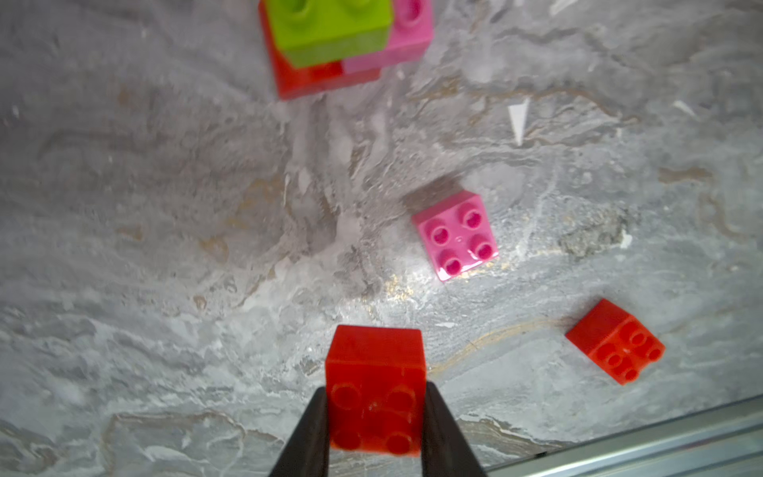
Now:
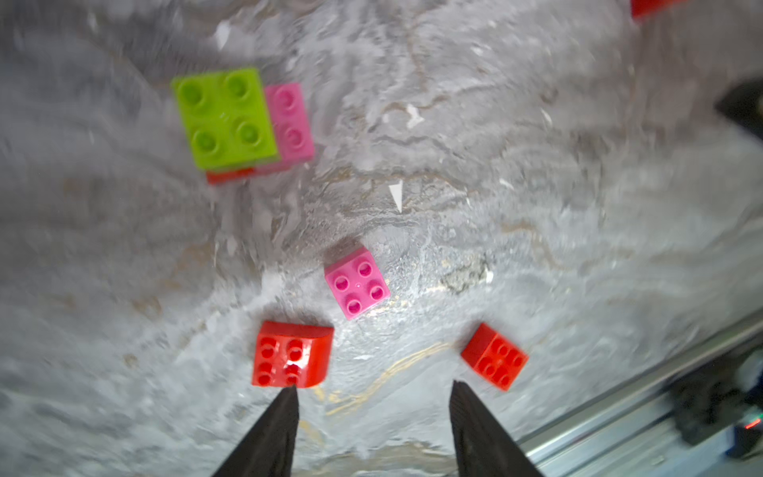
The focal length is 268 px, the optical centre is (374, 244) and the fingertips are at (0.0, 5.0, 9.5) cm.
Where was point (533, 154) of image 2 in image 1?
[742, 59]
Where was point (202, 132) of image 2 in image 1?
out of view
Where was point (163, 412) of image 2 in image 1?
[232, 356]
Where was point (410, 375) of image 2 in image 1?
[499, 350]
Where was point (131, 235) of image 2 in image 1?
[194, 162]
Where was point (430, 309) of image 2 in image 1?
[538, 276]
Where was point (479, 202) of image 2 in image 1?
[636, 135]
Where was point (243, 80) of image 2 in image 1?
out of view
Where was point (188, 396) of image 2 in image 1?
[257, 344]
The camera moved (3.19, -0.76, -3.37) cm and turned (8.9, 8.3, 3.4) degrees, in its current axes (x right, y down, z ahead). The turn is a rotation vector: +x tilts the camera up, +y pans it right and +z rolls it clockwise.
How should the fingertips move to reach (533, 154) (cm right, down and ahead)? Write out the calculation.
Same point in image 1: (742, 59)
Lens distortion: small
With the camera's turn undone = (742, 59) rotated by (-8.9, -8.3, -3.4) degrees = (618, 121)
Disparity in x = 618 - 533 = 85 px
Pixels from centre = 618 - 374 = 244 px
Depth = (focal length * move right - pixels from centre * move ahead) / disparity = (268 * 3.19 - 244 * (-3.37)) / 85 = (854.92 - (-822.28)) / 85 = 1677.2 / 85 = 19.7 cm
Right of the camera: about 11.7 cm
Down from the camera: about -6.2 cm
From the fingertips = (right, down, depth) - fingertips = (11.7, -6.2, 19.7) - (0.0, 5.0, 9.5) = (11.7, -11.2, 10.2) cm
If I closed now, would that point be between the fingertips? no
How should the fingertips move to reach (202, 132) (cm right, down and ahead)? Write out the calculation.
Same point in image 1: out of view, so can't triangulate
Depth by eye: about 10.3 cm
Right of the camera: about -6.6 cm
Down from the camera: about -4.0 cm
From the fingertips = (right, down, depth) - fingertips = (-6.6, -4.0, 10.3) - (0.0, 5.0, 9.5) = (-6.6, -9.0, 0.8) cm
If I closed now, would that point be between the fingertips? no
